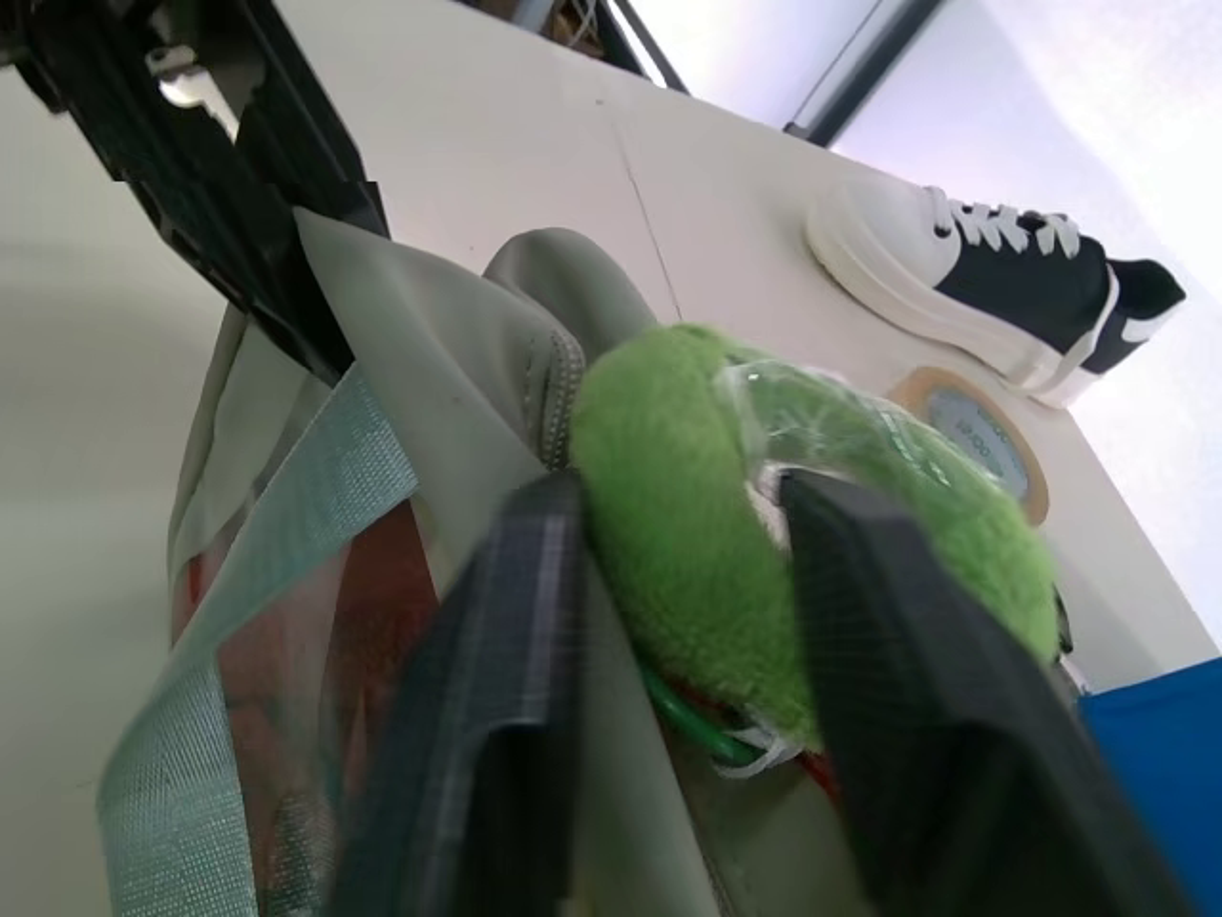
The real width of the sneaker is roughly 10 cm.
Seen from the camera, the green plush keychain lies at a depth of 10 cm.
